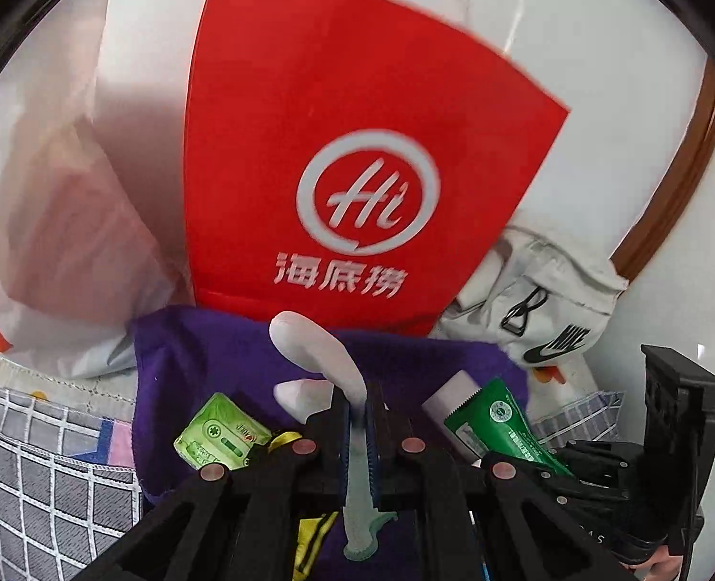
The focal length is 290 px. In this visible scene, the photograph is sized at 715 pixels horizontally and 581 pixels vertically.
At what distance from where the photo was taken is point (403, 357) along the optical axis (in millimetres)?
265

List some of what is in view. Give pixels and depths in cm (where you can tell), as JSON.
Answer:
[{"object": "grey Nike bag", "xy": [546, 326], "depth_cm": 28.7}, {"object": "wall", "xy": [622, 102]}, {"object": "plastic bag", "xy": [74, 212]}, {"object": "purple cloth", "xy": [217, 355], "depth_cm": 21.2}, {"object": "red paper bag", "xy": [360, 183], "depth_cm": 16.1}]

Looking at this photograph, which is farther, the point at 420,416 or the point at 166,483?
the point at 420,416

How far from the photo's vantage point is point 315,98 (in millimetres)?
123

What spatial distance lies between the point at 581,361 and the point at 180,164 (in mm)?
677

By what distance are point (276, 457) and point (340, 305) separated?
0.540ft

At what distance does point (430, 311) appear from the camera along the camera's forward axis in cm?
26.0

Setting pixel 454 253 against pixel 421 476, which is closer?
pixel 421 476

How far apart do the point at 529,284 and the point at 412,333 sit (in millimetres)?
136

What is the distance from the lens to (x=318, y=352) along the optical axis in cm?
10.6

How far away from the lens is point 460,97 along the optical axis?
129 mm

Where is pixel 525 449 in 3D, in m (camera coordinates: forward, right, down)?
(0.149, 0.112, 0.102)

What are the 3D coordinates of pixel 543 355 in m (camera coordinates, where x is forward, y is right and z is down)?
(0.316, 0.240, 0.078)

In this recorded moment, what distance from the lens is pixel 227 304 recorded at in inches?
8.63

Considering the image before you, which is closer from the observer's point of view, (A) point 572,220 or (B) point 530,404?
(B) point 530,404

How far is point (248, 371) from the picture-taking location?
0.721 feet

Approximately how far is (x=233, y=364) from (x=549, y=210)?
44.0 cm

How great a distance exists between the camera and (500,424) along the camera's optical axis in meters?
0.162
